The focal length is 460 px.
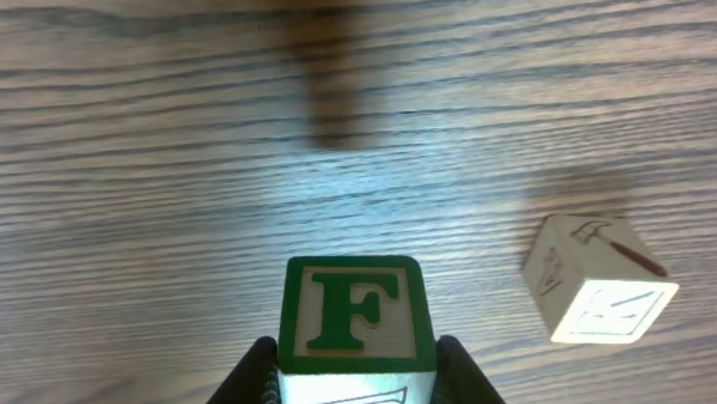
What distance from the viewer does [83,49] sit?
11.5 centimetres

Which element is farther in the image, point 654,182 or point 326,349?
point 654,182

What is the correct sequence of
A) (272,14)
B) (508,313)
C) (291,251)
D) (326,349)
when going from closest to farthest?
1. (326,349)
2. (272,14)
3. (291,251)
4. (508,313)

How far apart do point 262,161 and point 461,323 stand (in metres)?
0.110

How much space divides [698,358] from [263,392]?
0.229 metres

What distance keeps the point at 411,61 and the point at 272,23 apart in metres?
0.037

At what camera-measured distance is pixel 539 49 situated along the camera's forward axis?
0.121m

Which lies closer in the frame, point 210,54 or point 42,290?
point 210,54

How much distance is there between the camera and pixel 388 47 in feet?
0.389

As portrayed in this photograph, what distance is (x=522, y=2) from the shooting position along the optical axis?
11.3cm

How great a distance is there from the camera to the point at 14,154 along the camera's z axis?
13.2 centimetres

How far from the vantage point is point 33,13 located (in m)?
0.108

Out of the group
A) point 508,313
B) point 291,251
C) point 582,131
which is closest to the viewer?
point 582,131

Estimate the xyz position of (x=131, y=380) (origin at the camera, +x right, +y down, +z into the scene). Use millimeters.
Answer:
(-105, 83, 209)

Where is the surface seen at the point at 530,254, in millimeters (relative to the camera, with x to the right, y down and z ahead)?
(62, 19, 167)

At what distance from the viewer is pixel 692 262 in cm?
17.5

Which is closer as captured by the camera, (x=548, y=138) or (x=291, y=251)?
(x=548, y=138)

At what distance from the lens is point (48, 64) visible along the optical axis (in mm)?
116

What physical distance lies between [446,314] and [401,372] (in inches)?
4.25

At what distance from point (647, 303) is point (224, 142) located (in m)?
0.137

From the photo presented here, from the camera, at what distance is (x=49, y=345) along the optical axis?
0.621 feet

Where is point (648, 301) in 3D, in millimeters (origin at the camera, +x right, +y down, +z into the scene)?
(88, 30, 140)

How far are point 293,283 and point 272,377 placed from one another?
23 millimetres
